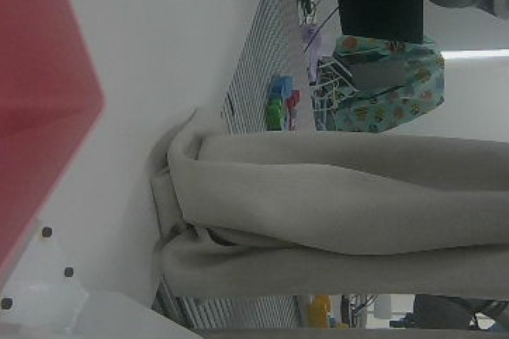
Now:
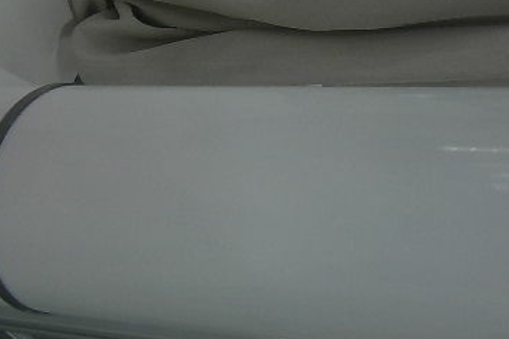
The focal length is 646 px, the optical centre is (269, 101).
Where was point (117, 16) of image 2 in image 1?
[197, 237]
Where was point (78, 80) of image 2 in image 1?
[162, 288]
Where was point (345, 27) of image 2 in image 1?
[374, 252]
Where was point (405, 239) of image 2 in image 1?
out of view
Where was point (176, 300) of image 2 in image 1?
out of view
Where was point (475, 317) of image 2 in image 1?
out of view
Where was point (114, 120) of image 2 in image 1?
out of view
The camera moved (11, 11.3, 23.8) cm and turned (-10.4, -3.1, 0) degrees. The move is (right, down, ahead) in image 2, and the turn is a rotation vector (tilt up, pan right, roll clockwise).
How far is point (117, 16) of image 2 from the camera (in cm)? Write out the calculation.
In image 1: (197, 237)
Lens distortion: small
Without the rotation = (197, 237) rotated by (10.4, 3.1, 0) degrees = (233, 117)
Parallax in x = 233 - 117 = 116 px
Pixels from centre = 233 - 269 = -36 px
Depth = (focal length · move right - pixels from centre · move ahead) / parallax = (646 · 11 - (-36) · 23.8) / 116 = (7106 - (-856.8)) / 116 = 7962.8 / 116 = 68.6 cm
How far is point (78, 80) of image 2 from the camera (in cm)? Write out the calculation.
In image 1: (162, 288)
Lens distortion: small
Without the rotation = (162, 288) rotated by (10.4, 3.1, 0) degrees = (201, 165)
Parallax in x = 201 - 78 = 123 px
Pixels from centre = 201 - 269 = -68 px
Depth = (focal length · move right - pixels from centre · move ahead) / parallax = (646 · 11 - (-68) · 23.8) / 123 = (7106 - (-1618.4)) / 123 = 8724.4 / 123 = 70.9 cm
